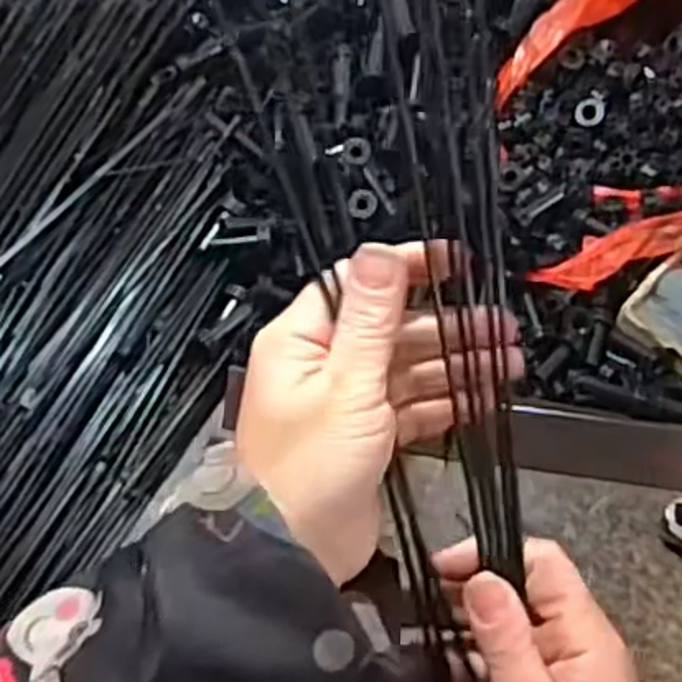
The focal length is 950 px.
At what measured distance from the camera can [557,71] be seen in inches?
24.84

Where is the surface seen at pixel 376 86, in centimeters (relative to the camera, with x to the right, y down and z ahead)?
(2.6, -17.3, 64.2)

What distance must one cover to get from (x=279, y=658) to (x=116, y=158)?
0.427 metres

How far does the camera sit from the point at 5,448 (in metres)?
0.530

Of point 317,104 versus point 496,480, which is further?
point 317,104

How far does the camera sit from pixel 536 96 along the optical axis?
2.050ft

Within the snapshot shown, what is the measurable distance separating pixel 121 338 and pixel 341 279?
270mm

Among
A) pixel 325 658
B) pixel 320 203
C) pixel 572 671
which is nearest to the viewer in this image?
pixel 325 658

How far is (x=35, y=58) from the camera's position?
65.2cm

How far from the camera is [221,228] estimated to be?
0.599m

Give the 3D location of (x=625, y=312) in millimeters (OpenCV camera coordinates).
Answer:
(174, -18, 565)

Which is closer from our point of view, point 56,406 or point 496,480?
point 496,480

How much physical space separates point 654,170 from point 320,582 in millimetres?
409

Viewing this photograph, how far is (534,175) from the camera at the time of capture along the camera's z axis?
0.608m

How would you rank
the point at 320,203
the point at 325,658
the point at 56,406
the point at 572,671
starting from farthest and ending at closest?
1. the point at 320,203
2. the point at 56,406
3. the point at 572,671
4. the point at 325,658

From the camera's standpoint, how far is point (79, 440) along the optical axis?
54.1 cm

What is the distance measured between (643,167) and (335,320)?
0.348m

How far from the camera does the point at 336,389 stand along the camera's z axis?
0.307 m

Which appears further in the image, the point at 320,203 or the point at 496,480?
the point at 320,203

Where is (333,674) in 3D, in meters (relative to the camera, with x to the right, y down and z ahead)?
(-0.001, 0.096, 0.279)

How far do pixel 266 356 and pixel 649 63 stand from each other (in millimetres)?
455

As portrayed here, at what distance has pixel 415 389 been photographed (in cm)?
35.2

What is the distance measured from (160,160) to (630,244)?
1.003 feet
